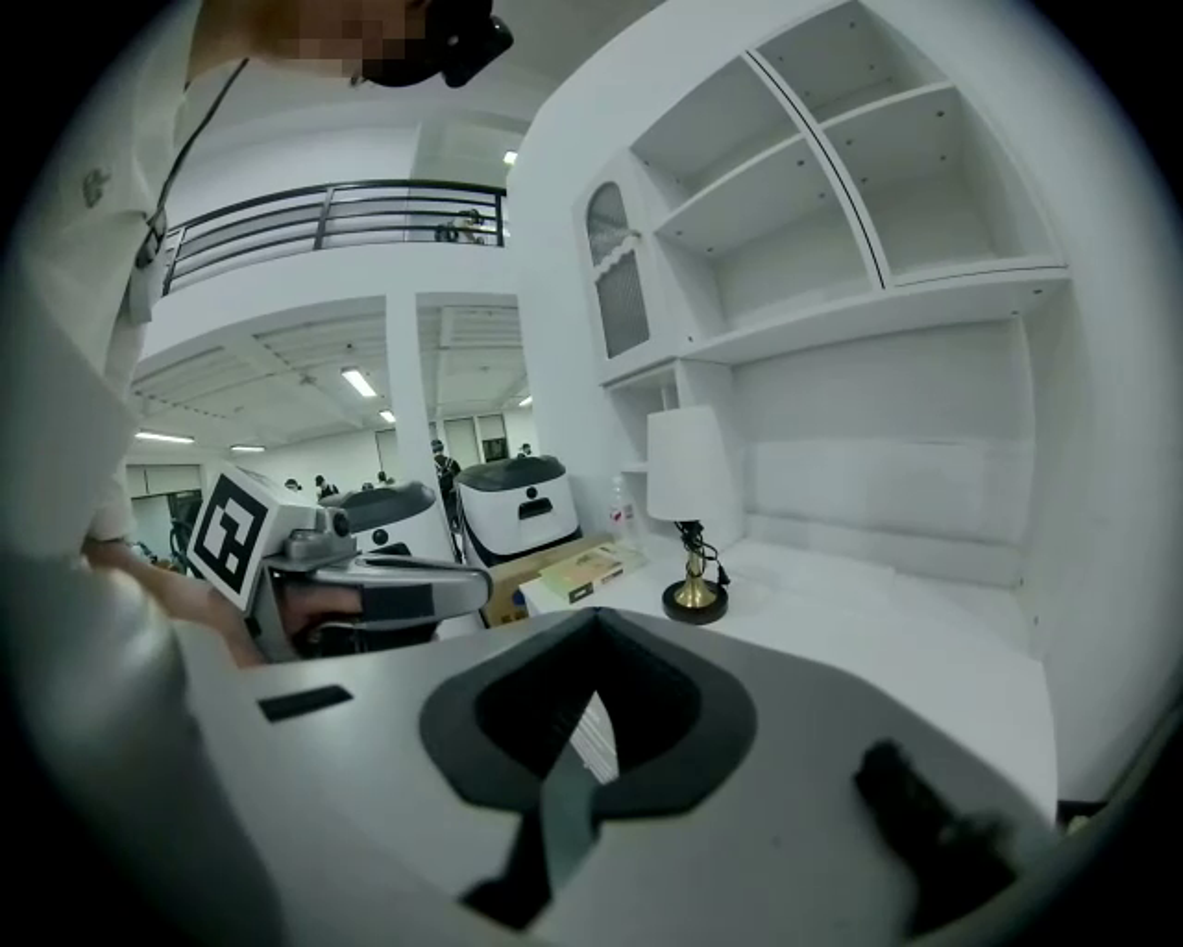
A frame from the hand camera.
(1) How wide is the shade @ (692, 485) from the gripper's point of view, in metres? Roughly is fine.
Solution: 0.12 metres.
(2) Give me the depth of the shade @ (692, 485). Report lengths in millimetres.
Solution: 413 millimetres.
